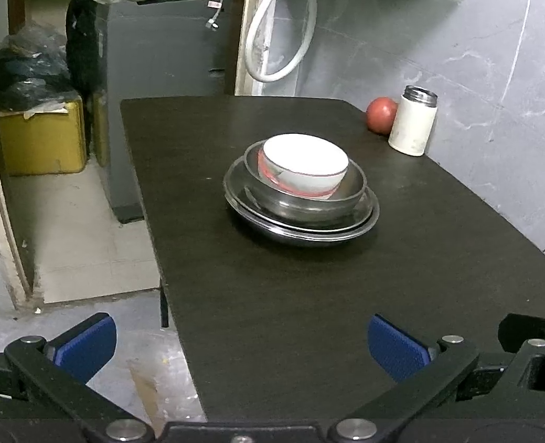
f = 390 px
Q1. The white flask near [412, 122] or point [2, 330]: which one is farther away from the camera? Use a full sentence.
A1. Measured from the camera, the farther of the white flask near [412, 122] and point [2, 330] is point [2, 330].

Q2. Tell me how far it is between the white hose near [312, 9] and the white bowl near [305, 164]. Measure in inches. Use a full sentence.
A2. The white hose near [312, 9] and the white bowl near [305, 164] sit about 24.2 in from each other.

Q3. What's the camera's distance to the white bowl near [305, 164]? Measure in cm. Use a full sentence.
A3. The distance between the lens and the white bowl near [305, 164] is 37.0 cm.

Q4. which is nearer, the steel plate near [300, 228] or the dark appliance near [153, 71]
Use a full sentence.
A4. In this photo, of the steel plate near [300, 228] and the dark appliance near [153, 71], the one closer to the camera is the steel plate.

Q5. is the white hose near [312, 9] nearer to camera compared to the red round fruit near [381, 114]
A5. No

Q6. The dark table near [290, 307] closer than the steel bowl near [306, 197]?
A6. Yes

